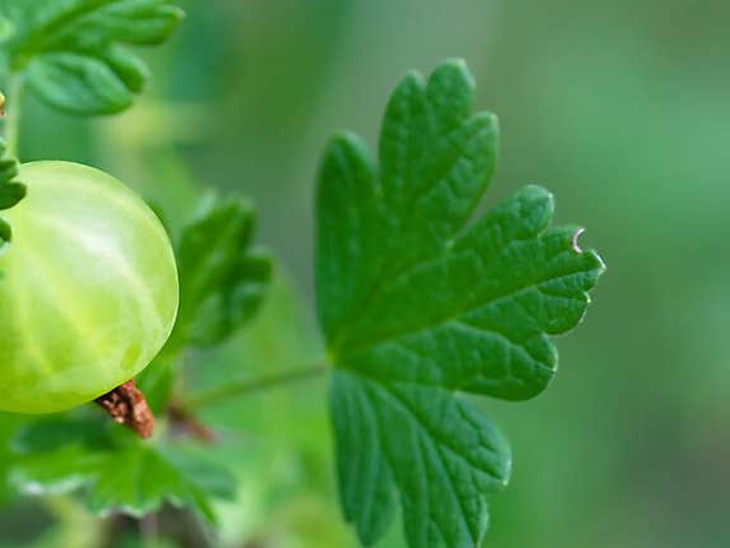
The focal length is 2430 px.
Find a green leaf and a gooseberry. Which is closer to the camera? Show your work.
Green leaf: at (433, 311), depth ≈ 15.8 cm
Gooseberry: at (68, 296), depth ≈ 13.7 cm
Depths: 13.7 < 15.8
Closer to the camera: gooseberry
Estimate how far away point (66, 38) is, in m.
0.160
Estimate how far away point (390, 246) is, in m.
0.162
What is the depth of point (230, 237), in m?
0.160
